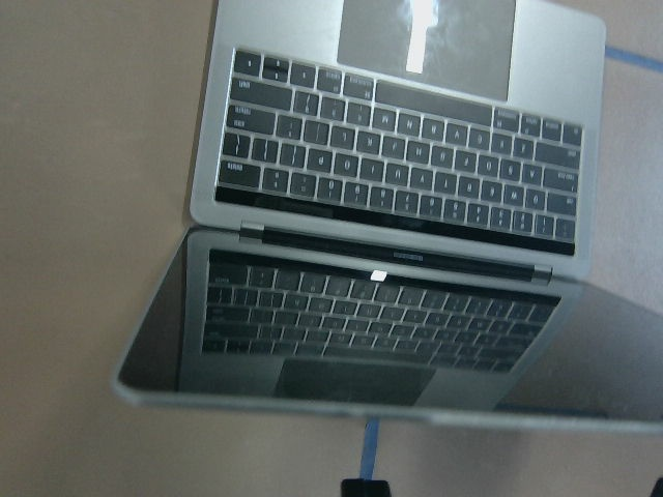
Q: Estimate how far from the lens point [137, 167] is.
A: 314 mm
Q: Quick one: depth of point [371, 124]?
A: 344 mm
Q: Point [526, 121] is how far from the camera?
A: 374 mm
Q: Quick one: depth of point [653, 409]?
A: 166 mm
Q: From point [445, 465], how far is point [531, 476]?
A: 74 mm
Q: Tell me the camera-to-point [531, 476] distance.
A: 369 mm
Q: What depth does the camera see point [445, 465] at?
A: 353 mm
